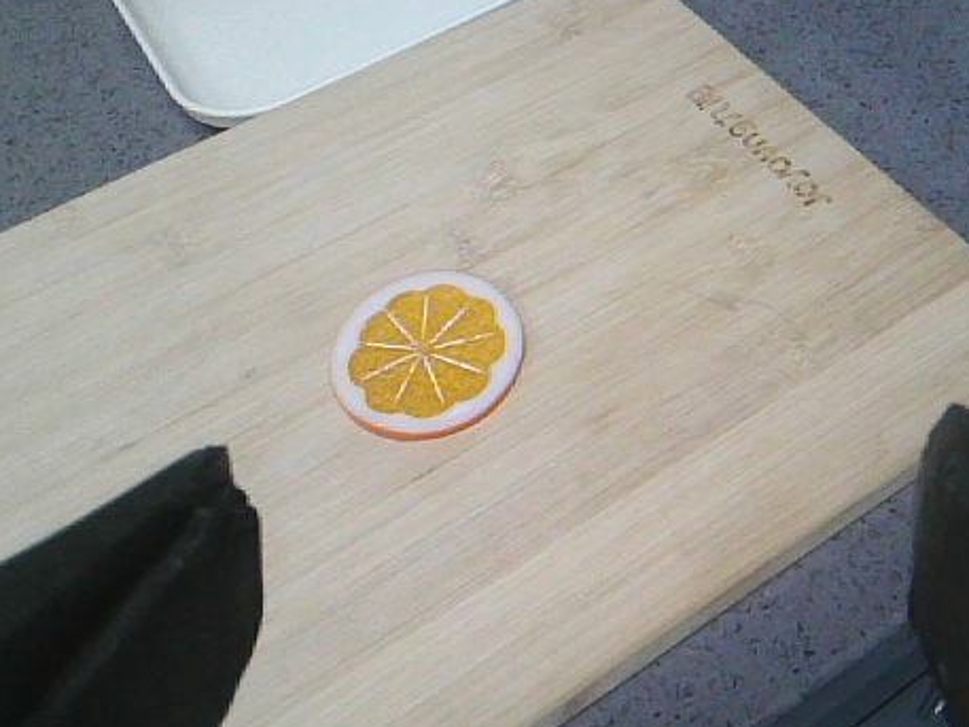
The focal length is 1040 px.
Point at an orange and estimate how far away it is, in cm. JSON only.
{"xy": [427, 359], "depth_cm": 30.5}
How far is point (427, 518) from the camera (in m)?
0.278
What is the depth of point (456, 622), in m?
0.261
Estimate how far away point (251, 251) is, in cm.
33.9
